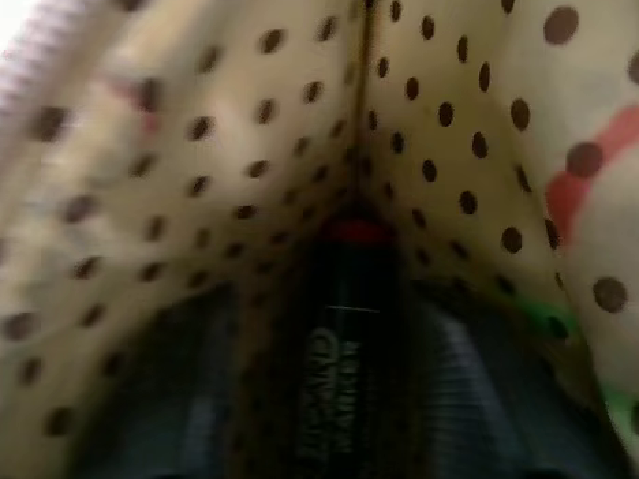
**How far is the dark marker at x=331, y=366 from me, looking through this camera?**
~11 centimeters

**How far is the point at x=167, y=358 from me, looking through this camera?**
~7 centimeters

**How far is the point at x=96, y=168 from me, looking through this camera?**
~6 centimeters

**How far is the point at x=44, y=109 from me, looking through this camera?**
~6 centimeters

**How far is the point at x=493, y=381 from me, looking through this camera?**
~7 centimeters

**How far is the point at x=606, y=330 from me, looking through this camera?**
~7 centimeters

